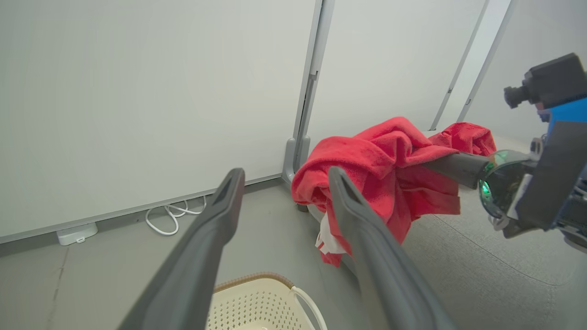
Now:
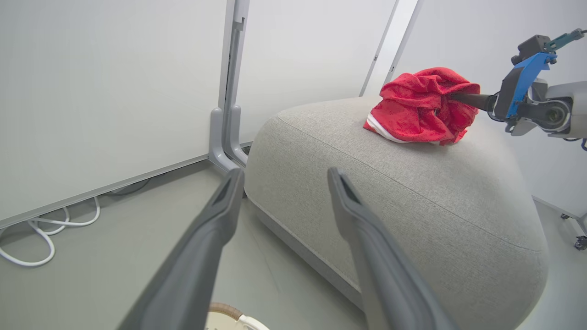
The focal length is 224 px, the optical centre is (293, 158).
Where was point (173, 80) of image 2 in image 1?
[263, 118]
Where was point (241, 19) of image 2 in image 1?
[315, 72]
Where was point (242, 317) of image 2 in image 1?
[294, 287]
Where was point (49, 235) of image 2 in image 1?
[176, 217]
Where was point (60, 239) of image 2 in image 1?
[182, 221]
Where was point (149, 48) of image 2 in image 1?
[251, 98]
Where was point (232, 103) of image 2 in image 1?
[303, 134]
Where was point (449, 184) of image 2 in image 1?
[473, 216]
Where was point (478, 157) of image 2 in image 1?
hidden
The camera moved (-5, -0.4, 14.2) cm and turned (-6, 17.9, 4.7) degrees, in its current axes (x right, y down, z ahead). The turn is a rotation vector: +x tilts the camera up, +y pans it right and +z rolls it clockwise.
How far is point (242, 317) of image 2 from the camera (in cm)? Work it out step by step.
Match in image 1: (294, 287)
Lens distortion: small
Corrected for the turn = (294, 287) rotated by (6, -17.9, -4.7) degrees = (233, 264)
Parallax in y = 264 - 317 = -53 px
Pixels from centre = 264 - 158 = 106 px
Depth = (focal length · move down - pixels from centre · move ahead) / parallax = (224 · (-0.4) - 106 · 14.2) / (-53) = (-89.6 - 1505.2) / (-53) = -1594.8 / (-53) = 30.1 cm
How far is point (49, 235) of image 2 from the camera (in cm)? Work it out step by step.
Match in image 1: (176, 217)
Lens distortion: too large to triangulate
Depth ≈ 47.8 cm
